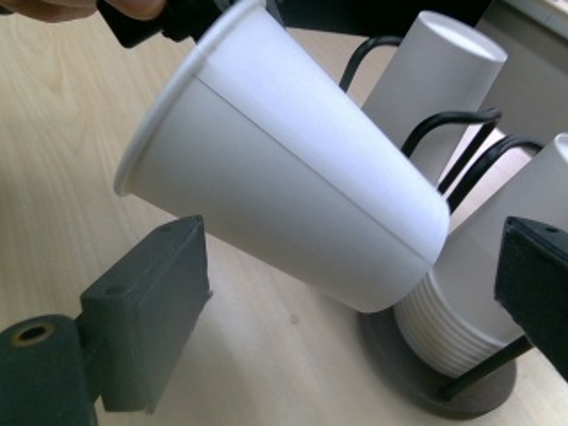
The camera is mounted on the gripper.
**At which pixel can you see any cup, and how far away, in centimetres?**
(290, 174), 10.2 cm

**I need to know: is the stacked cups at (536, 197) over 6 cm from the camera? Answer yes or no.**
Yes

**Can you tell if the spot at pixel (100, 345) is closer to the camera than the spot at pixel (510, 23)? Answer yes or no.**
Yes

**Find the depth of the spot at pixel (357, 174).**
Roughly 10.8 cm

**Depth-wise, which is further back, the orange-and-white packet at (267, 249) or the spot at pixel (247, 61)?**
Not in this picture

